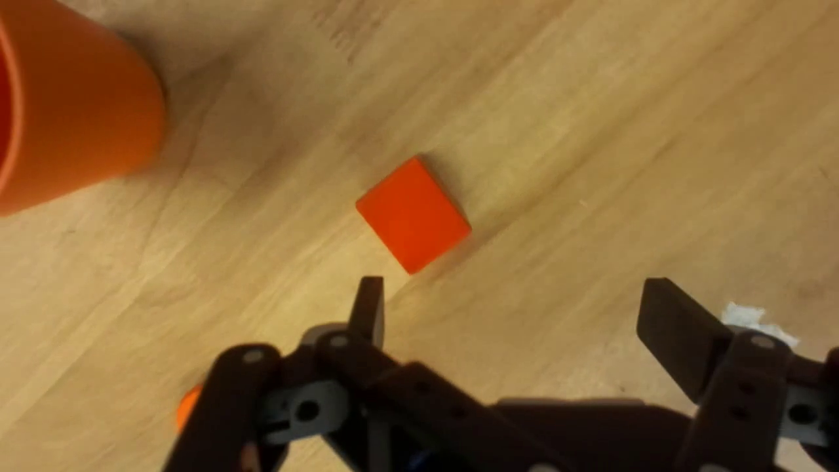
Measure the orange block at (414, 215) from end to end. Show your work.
Physical size ≈ 3.3 cm
Endpoints: (384, 177), (444, 253)
Size in the image = √((444 - 384)² + (253 - 177)²) = 97 px
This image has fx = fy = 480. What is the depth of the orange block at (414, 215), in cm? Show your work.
Distance from the camera = focal length × physical size / size in the image = 480 × 3.3 / 97 = 16.3 cm
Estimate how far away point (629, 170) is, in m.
0.193
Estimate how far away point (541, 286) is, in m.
0.204
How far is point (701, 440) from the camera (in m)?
0.075
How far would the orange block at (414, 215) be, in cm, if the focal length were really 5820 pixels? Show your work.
Distance from the camera = focal length × physical size / size in the image = 5820 × 3.3 / 97 = 198.0 cm
